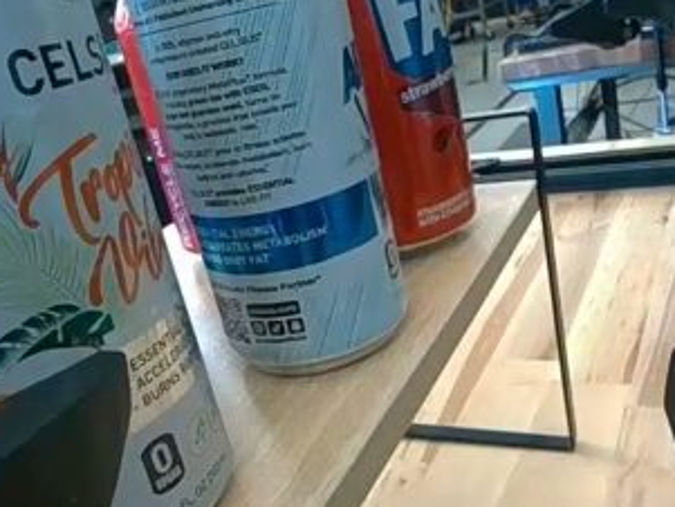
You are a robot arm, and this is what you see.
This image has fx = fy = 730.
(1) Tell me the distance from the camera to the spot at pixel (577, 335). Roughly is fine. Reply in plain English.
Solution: The distance between the camera and the spot at pixel (577, 335) comes out to 475mm.
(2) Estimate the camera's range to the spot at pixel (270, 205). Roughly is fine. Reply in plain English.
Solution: The photo places the spot at pixel (270, 205) at a depth of 190mm.
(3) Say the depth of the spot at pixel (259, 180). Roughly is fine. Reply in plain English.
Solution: The distance between the camera and the spot at pixel (259, 180) comes out to 188mm.
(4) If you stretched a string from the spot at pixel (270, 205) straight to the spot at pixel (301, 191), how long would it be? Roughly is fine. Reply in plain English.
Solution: The distance from the spot at pixel (270, 205) to the spot at pixel (301, 191) is 9mm.
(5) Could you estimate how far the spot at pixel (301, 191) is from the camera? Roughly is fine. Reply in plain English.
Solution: In camera coordinates, the spot at pixel (301, 191) has a depth of 189mm.
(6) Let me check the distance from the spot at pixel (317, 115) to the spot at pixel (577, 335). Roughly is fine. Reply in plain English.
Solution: The Euclidean distance from the spot at pixel (317, 115) to the spot at pixel (577, 335) measures 343mm.
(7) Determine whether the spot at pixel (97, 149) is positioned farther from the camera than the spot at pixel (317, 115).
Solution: No.
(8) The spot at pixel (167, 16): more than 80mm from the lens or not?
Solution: Yes.
